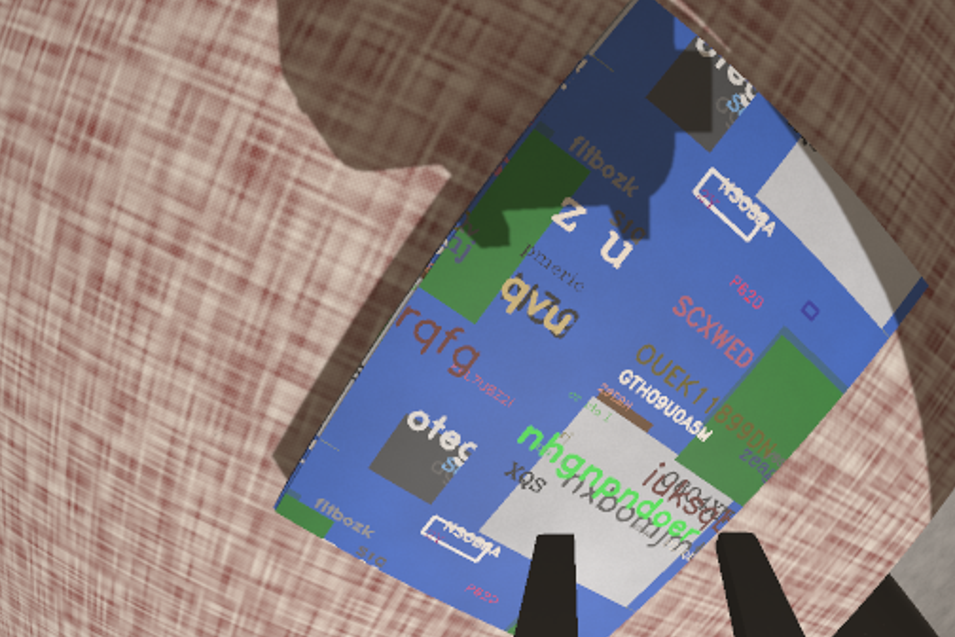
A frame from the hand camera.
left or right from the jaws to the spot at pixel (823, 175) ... right
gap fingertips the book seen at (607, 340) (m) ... 0.066
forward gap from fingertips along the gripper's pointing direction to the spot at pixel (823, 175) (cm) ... 8.2
